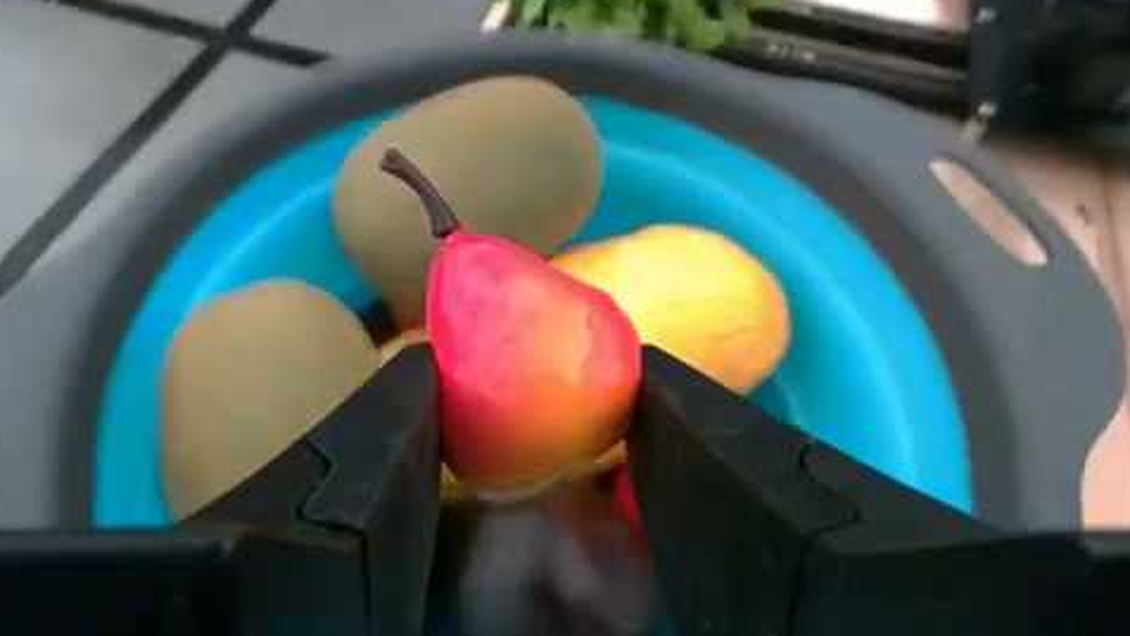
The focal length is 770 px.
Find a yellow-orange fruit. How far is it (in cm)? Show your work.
Location: (682, 304)
Edge pixels: (595, 242), (786, 343)
Apparent span = sqrt((786 - 595)^2 + (343 - 242)^2) = 216 px
Real span ≈ 5.3 cm
Depth = focal length * real span / apparent span = 770 * 5.3 / 216 = 18.9 cm
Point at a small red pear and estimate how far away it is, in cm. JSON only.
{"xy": [523, 361], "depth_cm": 9.2}
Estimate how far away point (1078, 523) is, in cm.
13.2
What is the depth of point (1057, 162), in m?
0.493
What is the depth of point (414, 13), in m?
2.016
